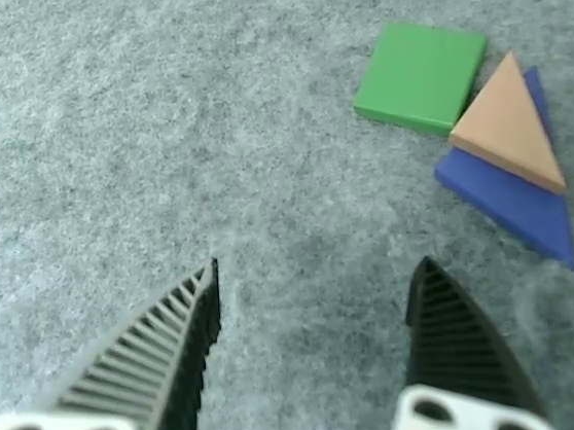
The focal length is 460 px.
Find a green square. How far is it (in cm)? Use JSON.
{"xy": [418, 78], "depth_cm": 16.3}
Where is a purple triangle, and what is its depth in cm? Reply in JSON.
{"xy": [532, 212], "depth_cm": 13.9}
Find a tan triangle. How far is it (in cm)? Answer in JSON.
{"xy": [500, 130], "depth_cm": 14.2}
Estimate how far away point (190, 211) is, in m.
0.181
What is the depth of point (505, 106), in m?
0.144
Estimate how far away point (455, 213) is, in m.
0.151
